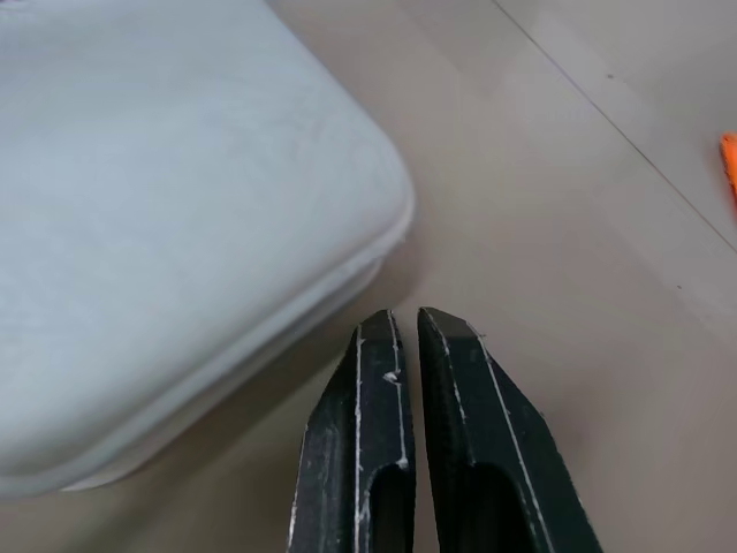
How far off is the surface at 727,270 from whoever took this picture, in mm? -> 129 mm
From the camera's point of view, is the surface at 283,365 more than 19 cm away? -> No
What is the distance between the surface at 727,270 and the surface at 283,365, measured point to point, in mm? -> 128 mm
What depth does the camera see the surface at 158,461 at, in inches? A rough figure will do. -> 3 in
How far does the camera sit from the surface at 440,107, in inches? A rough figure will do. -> 5 in
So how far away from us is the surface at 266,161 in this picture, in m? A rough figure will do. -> 0.08 m
